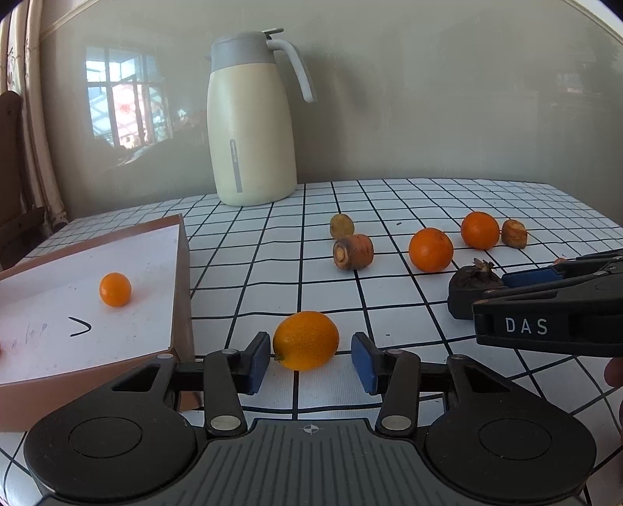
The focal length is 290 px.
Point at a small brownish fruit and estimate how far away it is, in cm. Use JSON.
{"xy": [513, 231], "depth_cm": 26.4}
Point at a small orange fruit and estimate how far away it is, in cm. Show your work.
Pixel: (431, 250)
Endpoints: (431, 227), (431, 272)
Size in the image = 272 - 227 = 45 px
True size ~ 3.8 cm
Distance = focal length * true size / size in the image = 290 * 3.8 / 45 = 24.5 cm
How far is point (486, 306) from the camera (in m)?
0.11
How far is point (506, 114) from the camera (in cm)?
46.8
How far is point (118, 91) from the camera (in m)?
0.44
